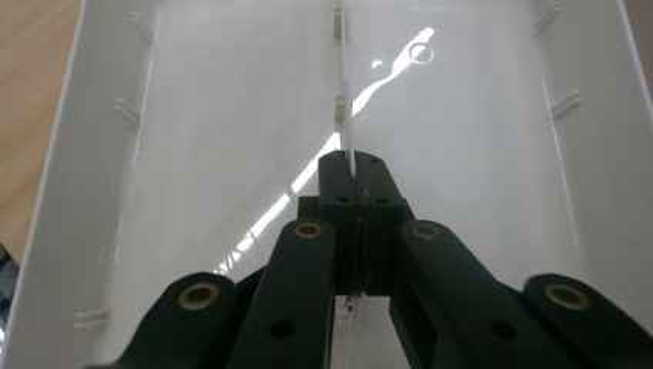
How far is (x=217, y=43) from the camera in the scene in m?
0.20

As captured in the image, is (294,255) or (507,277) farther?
(507,277)

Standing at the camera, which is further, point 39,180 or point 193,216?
point 39,180

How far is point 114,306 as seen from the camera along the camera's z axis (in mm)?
164

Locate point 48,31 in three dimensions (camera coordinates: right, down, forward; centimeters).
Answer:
(-19.7, -10.9, 23.5)

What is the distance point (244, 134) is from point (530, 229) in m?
0.15

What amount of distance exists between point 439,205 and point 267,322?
13.0 centimetres

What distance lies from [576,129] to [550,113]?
0.02 metres

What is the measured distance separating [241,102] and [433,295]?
15.8cm

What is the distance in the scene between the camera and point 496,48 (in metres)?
0.18

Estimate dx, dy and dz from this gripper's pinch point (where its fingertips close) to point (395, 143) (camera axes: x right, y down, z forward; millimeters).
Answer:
(26, -23, 63)

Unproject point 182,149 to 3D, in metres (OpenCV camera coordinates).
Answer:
(-0.079, -0.019, 0.182)

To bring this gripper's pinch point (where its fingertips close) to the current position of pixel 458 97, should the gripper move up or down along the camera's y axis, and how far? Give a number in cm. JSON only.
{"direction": "up", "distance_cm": 4.9}

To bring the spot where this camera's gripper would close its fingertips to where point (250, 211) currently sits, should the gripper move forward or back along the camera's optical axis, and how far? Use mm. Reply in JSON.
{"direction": "forward", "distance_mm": 60}

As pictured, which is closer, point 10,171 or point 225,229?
point 225,229

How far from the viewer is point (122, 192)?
177 mm

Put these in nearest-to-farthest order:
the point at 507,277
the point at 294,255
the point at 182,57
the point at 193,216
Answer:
the point at 294,255
the point at 507,277
the point at 193,216
the point at 182,57

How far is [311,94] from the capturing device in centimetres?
18.5

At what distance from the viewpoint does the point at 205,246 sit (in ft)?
0.55

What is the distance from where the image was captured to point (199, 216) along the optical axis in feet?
0.57

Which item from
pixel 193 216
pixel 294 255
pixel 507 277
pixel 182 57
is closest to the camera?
pixel 294 255

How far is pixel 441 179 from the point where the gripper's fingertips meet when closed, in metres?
0.07

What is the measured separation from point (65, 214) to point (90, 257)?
2.8cm

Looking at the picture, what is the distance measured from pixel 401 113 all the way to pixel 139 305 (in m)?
0.17

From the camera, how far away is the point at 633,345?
51 millimetres

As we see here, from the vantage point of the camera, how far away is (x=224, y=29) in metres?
0.20

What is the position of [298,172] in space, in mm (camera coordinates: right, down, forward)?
(-15, -6, 175)
